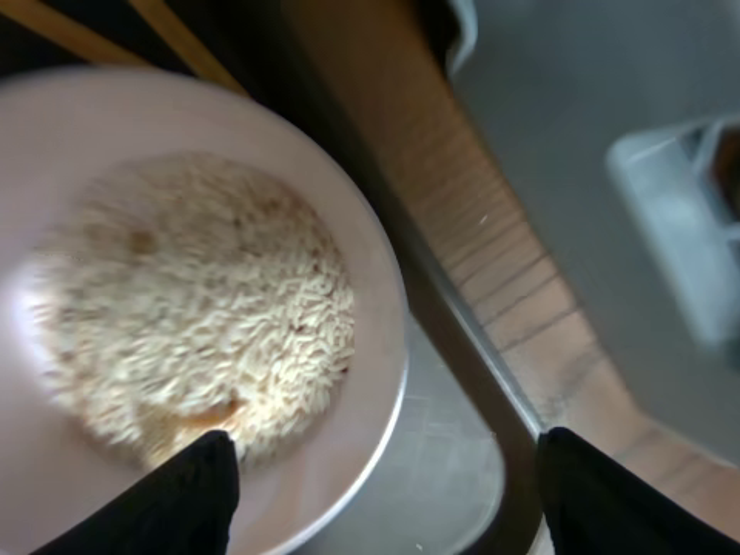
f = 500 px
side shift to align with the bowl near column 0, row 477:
left 9 cm
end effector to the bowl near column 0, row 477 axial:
2 cm
